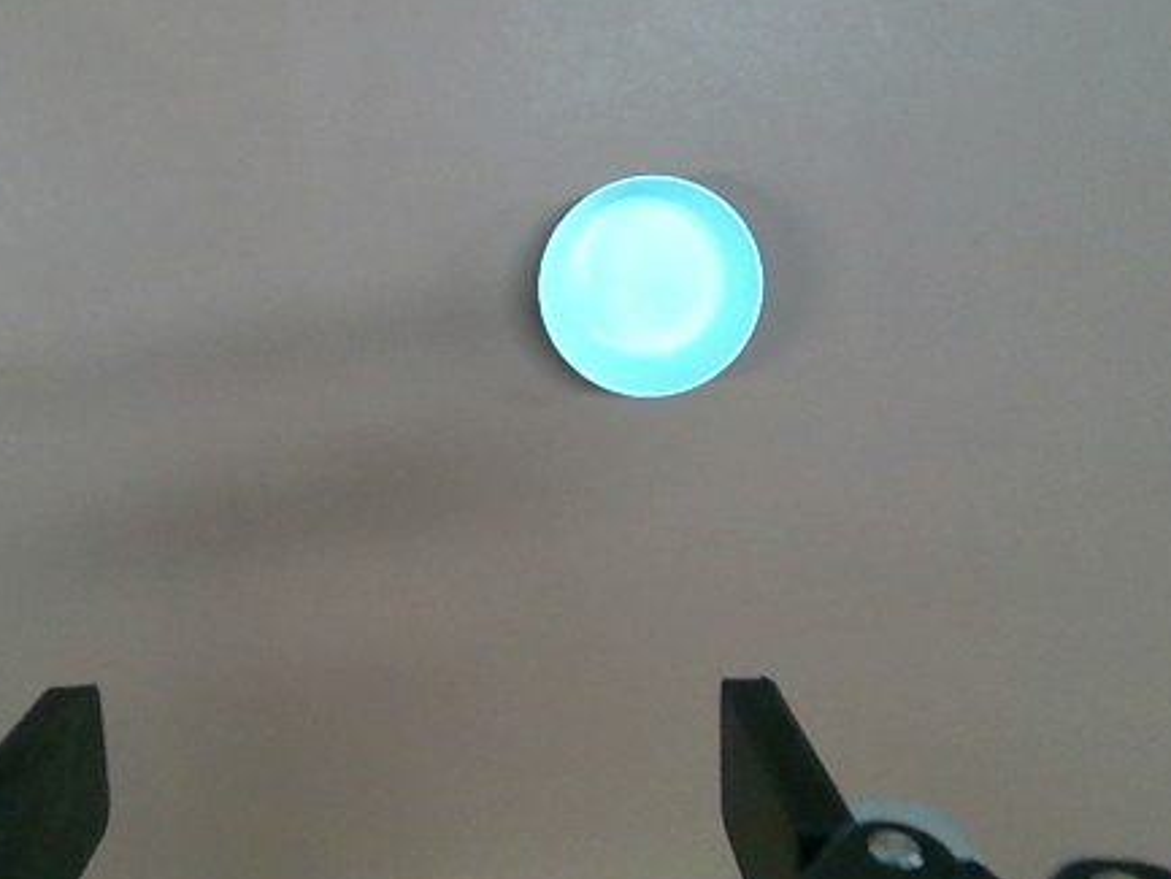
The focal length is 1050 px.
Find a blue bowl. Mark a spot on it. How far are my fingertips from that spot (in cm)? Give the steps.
Where the fingertips would meet: at (413, 699), depth ≈ 16.4 cm
Blue bowl: at (653, 282), depth ≈ 59.2 cm
Forward = object depth - fingertip depth = 59.2 - 16.4 = 42.8 cm
Right of the fingertips ≈ 10.7 cm
Down from the fingertips ≈ -8.0 cm
Distance = √(forward² + right² + down²) = √(42.8² + 10.7² + (-8.0)²) = 44.8 cm
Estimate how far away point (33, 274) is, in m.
0.621
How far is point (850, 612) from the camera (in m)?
0.621
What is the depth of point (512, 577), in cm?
63.0
